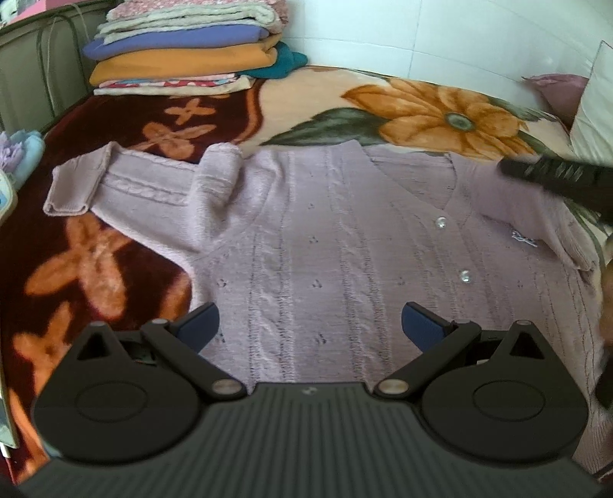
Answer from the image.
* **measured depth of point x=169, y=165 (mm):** 339
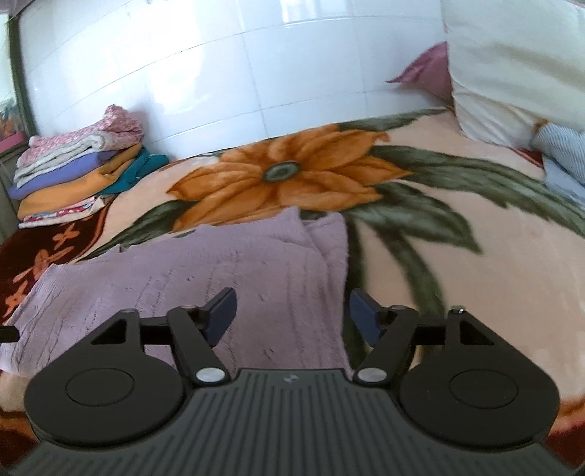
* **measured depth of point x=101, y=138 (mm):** 530
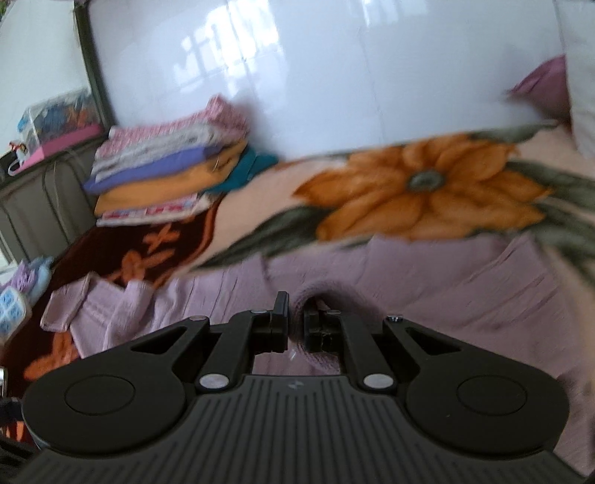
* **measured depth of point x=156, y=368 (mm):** 56
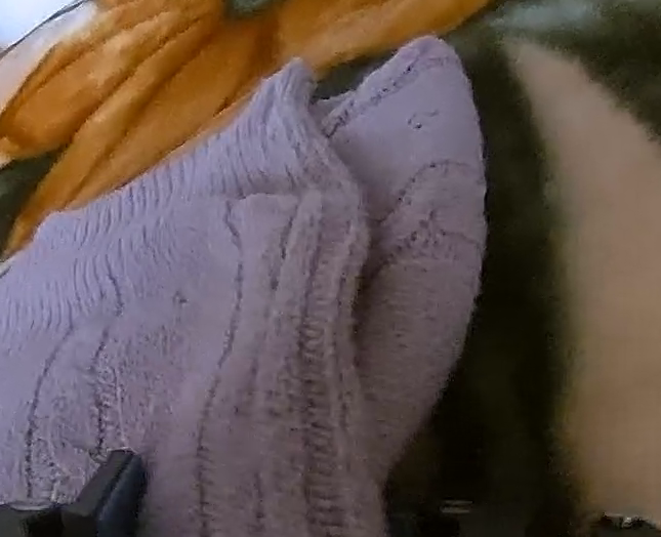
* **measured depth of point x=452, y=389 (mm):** 143
